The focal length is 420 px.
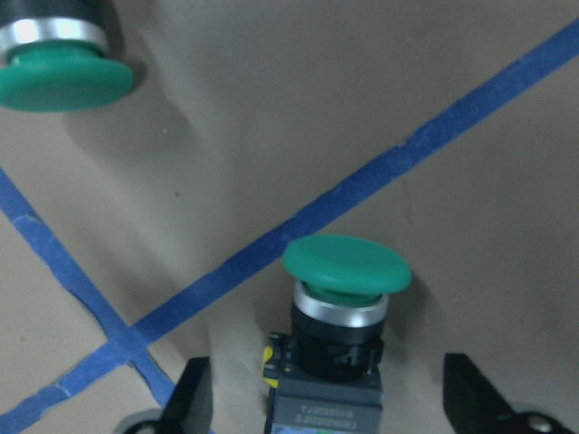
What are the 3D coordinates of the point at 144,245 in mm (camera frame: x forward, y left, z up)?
(150, 53, -10)

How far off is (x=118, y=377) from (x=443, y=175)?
0.14 metres

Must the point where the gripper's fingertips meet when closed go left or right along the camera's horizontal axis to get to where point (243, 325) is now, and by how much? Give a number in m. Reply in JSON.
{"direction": "left", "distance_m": 0.030}

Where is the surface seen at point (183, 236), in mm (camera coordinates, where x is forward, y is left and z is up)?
(149, 39, -6)

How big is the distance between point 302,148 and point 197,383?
0.271 feet

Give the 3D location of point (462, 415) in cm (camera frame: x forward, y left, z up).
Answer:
(12.9, -5.2, -6.0)

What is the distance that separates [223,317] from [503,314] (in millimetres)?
102

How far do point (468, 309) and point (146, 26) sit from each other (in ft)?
0.49

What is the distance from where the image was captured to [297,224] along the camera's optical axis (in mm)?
148

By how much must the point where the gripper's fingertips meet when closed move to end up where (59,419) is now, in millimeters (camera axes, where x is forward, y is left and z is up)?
(2, 103, -21)

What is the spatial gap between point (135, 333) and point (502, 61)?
0.16m

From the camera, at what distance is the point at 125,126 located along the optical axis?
143 mm

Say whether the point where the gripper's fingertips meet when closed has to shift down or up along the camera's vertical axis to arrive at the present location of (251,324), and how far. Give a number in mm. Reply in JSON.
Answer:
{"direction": "up", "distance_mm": 19}

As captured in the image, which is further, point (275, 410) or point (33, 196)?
point (33, 196)

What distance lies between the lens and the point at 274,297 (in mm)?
153

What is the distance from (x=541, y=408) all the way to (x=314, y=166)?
0.413 feet

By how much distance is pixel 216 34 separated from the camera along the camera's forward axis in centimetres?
13.8

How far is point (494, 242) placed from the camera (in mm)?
148

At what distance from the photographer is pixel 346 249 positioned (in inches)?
5.12

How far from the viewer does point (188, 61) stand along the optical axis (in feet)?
0.46

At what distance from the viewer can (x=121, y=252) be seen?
151 mm

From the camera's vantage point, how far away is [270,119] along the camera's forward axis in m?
0.14

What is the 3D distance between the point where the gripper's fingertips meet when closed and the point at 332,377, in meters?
0.04
